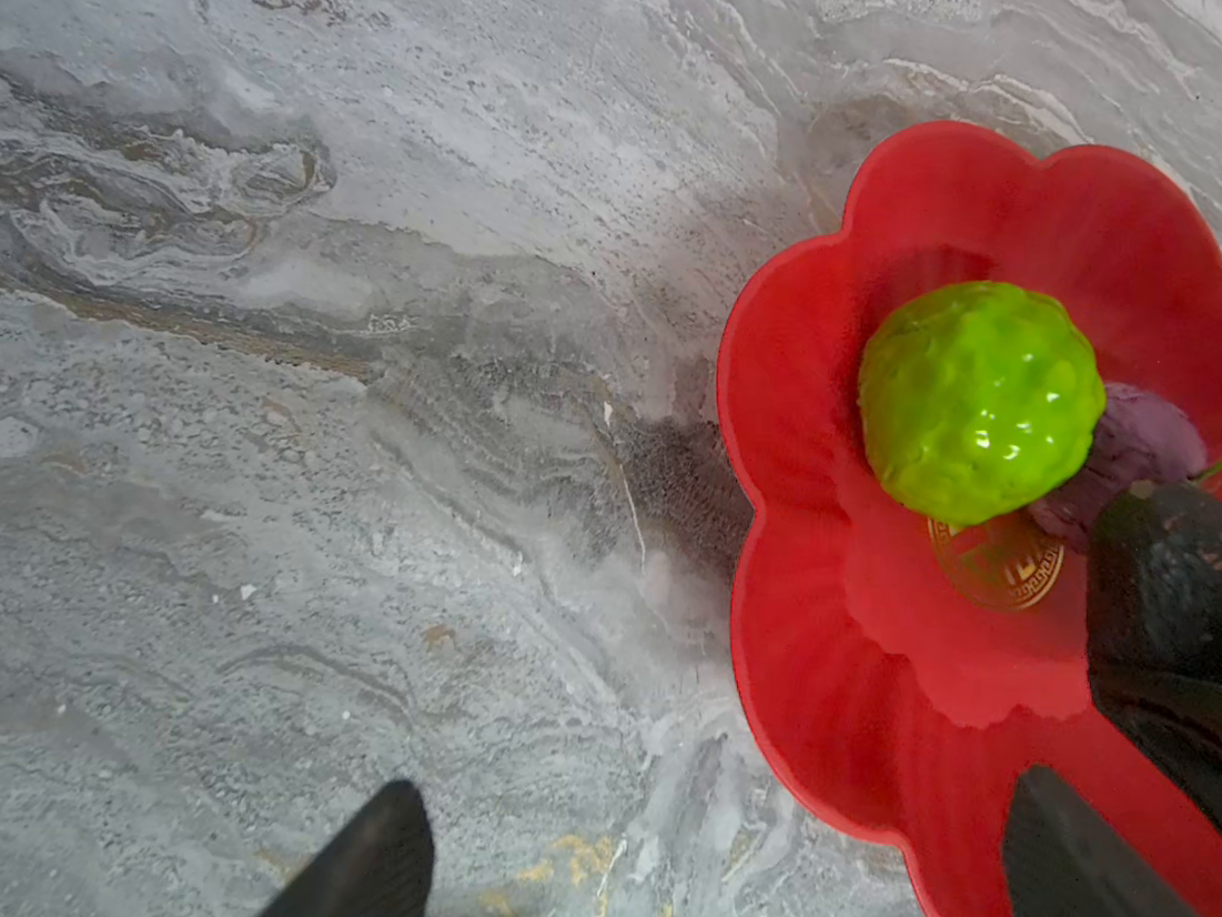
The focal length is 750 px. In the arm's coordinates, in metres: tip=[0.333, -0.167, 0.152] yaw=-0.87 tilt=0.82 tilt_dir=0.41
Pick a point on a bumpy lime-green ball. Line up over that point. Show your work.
Bumpy lime-green ball: pixel (978, 380)
Going straight down, the gripper lands at: (569, 720)
Gap right in the picture: about 0.103 m
Gap up in the picture: about 0.087 m
Picture right, in the arm's axes = (cos(yaw), sin(yaw)) = (cos(-0.87), sin(-0.87)) = (0.645, -0.764)
Picture up, in the arm's axes = (-sin(yaw), cos(yaw)) = (0.764, 0.645)
Move = gap right * picture right + gap up * picture up = 0.103 * (0.645, -0.764) + 0.087 * (0.764, 0.645) = (0.133, -0.023) m
New position = tip + move = (0.333, -0.167) + (0.133, -0.023) = (0.466, -0.190) m
Distance to move = sqrt(0.133^2 + (-0.023)^2) = 0.135 m
Lined up before moving (within 0.02 m)? 0.135 >= 0.02, so no
